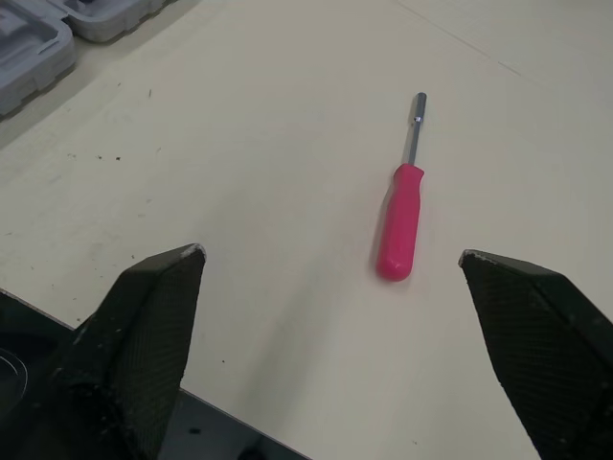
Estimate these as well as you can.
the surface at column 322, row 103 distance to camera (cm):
28
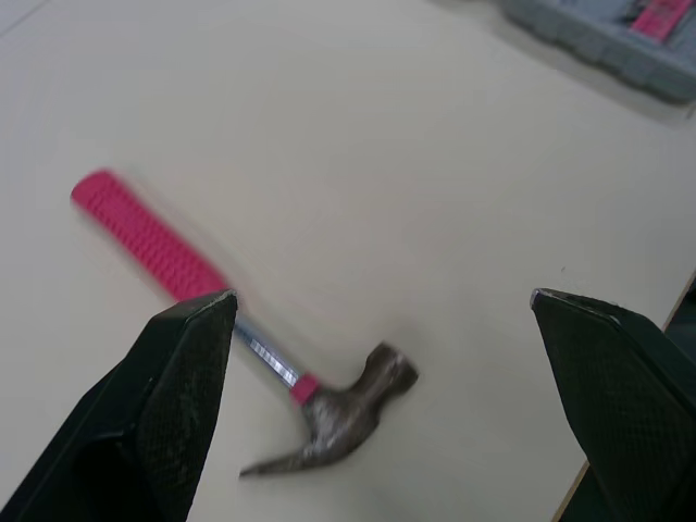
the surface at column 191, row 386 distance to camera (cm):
7
